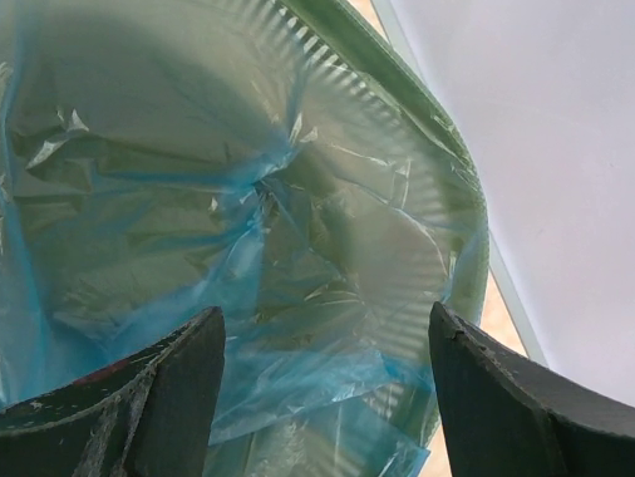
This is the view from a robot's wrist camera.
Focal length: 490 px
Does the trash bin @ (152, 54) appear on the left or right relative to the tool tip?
Left, as far as I can tell.
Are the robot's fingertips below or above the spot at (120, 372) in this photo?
In the photo, the robot's fingertips are above the spot at (120, 372).
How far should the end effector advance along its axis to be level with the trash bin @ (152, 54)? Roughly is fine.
About 0.11 m along the axis.
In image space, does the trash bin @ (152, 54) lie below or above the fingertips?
The trash bin @ (152, 54) appears above the fingertips in the 2D image.
